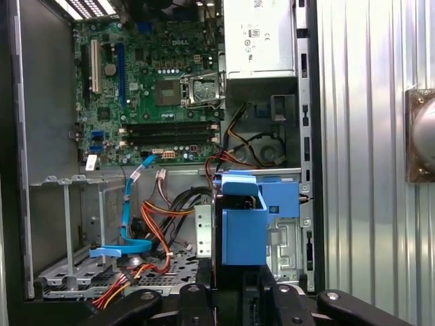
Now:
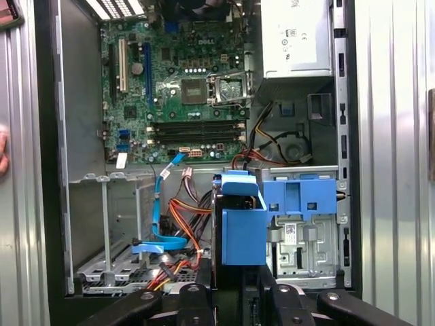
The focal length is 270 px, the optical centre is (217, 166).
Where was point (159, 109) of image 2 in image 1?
[132, 110]
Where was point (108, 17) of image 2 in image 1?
[80, 18]
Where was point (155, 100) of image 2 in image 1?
[128, 101]
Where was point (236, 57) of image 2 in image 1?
[210, 57]
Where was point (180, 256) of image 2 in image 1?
[151, 259]
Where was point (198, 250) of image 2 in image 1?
[168, 253]
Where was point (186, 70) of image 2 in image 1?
[159, 71]
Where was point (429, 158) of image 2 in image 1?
[406, 159]
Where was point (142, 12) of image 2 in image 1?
[114, 12]
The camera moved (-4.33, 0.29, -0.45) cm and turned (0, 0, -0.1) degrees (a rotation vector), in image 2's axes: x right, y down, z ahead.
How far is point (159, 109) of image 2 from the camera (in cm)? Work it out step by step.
Same point in image 1: (132, 110)
Lens distortion: small
Corrected for the turn = (132, 110) rotated by (0, 0, 0.1) degrees = (132, 110)
Disparity in x = 132 - 159 = -27 px
Pixels from centre = 132 - 217 = -85 px
Depth = (focal length * move right - pixels from centre * move ahead) / disparity = (270 * (-4.33) - (-85) * (-0.45)) / (-27) = (-1169.1 - 38.25) / (-27) = -1207.35 / (-27) = 44.7 cm
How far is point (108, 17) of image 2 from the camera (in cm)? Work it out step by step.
Same point in image 1: (80, 18)
Lens distortion: small
Corrected for the turn = (80, 18) rotated by (0, 0, 0.1) degrees = (80, 18)
Disparity in x = 80 - 108 = -28 px
Pixels from centre = 80 - 217 = -137 px
Depth = (focal length * move right - pixels from centre * move ahead) / disparity = (270 * (-4.33) - (-137) * (-0.45)) / (-28) = (-1169.1 - 61.65) / (-28) = -1230.75 / (-28) = 44.0 cm
